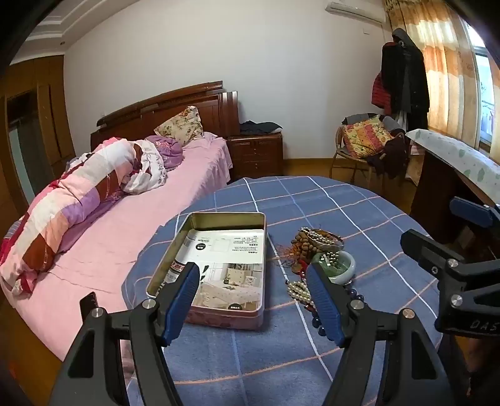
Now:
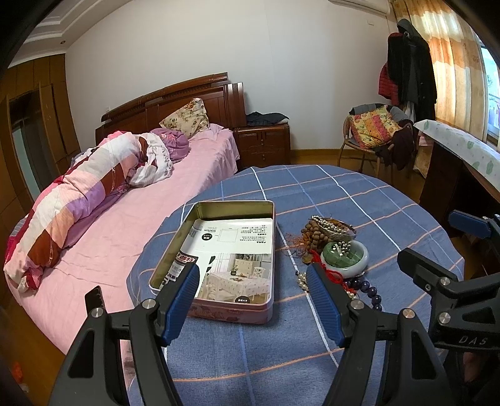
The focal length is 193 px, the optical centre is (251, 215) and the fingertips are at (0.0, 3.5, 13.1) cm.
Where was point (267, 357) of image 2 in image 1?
[259, 361]
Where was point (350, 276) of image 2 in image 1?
[339, 284]
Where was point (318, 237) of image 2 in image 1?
[306, 248]
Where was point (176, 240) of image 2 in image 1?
[171, 250]
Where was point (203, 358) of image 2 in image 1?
[198, 362]
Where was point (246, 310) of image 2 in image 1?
[239, 316]
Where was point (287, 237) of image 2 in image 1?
[278, 248]
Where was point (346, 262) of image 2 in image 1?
[333, 271]
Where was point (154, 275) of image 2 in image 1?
[151, 283]
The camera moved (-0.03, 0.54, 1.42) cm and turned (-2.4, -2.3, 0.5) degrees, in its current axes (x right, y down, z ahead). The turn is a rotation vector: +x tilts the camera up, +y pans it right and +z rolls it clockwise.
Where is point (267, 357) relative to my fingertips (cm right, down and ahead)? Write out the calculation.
In image 1: (259, 361)
Lens distortion: too large to triangulate
Estimated depth ≈ 16.4 cm
Right of the camera ≈ 1.7 cm
Down from the camera ≈ 15.1 cm
From the fingertips = (right, down, depth) − fingertips = (1.7, 15.1, 16.4) − (0.0, 3.5, 13.1) = (1.7, 11.6, 3.3) cm
Is that point where the fingertips would close? no
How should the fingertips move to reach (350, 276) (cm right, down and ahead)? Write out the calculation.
In image 1: (339, 284)
Lens distortion: too large to triangulate
Estimated depth ≈ 21.6 cm
Right of the camera ≈ 12.7 cm
Down from the camera ≈ 7.8 cm
From the fingertips = (right, down, depth) − fingertips = (12.7, 7.8, 21.6) − (0.0, 3.5, 13.1) = (12.7, 4.3, 8.5) cm
Is that point where the fingertips would close? no
